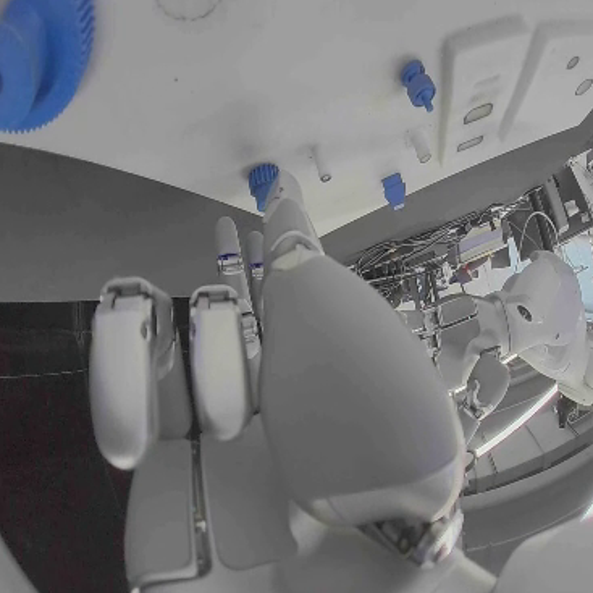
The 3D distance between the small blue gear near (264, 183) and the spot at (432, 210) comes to 32.8 centimeters.
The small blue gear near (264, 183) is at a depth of 12.4 centimeters.
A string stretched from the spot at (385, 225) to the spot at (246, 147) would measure 28.7 centimeters.
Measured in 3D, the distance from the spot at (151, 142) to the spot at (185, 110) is 2.4 centimeters.
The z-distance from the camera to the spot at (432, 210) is 31.9 centimeters.
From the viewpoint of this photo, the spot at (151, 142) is 8.3 centimeters away.
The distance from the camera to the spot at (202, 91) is 7.0 centimeters.
